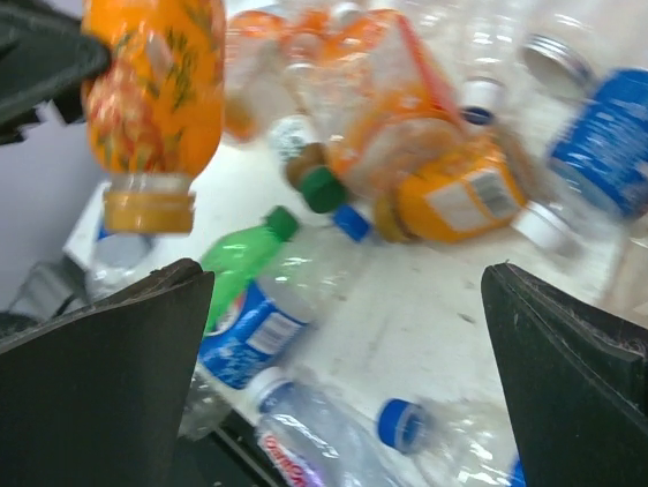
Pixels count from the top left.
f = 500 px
> Would you mind estimating how wide the orange juice bottle at (381, 94) is in mm?
107
> distance camera the blue Pepsi label at (618, 152)
Use mm.
280
> Estimate the camera's range to the orange juice bottle at (381, 94). Use mm.
375
